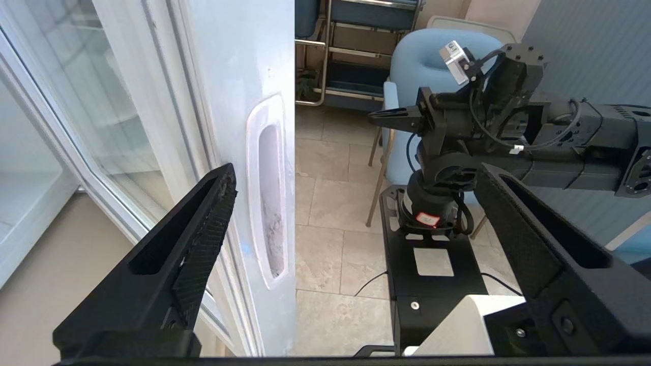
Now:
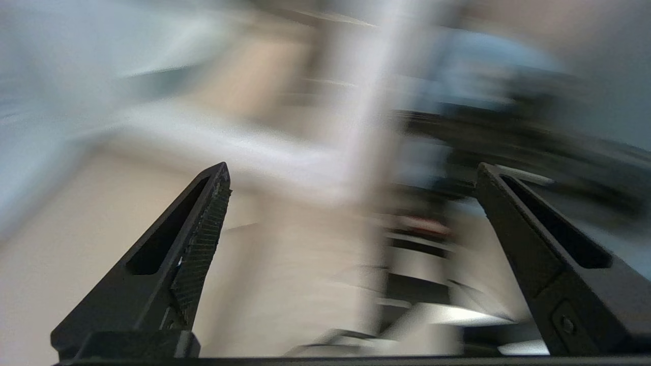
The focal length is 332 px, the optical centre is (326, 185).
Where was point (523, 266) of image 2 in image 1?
on the gripper
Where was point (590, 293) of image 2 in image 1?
on the gripper
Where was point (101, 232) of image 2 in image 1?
hidden
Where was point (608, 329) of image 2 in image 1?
on the gripper
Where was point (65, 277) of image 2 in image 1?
hidden
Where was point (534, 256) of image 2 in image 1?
on the gripper
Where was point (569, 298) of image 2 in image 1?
on the gripper
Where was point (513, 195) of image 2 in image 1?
on the gripper
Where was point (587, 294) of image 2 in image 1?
on the gripper
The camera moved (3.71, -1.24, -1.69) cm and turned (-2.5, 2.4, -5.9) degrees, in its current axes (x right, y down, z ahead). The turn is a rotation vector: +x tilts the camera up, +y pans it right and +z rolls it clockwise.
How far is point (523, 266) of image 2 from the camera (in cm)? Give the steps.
Match in image 1: it moves with the camera, so can't triangulate
Depth by eye ≈ 9.2 cm
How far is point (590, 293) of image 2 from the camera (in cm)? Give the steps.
Match in image 1: it moves with the camera, so can't triangulate
Depth by eye ≈ 6.8 cm
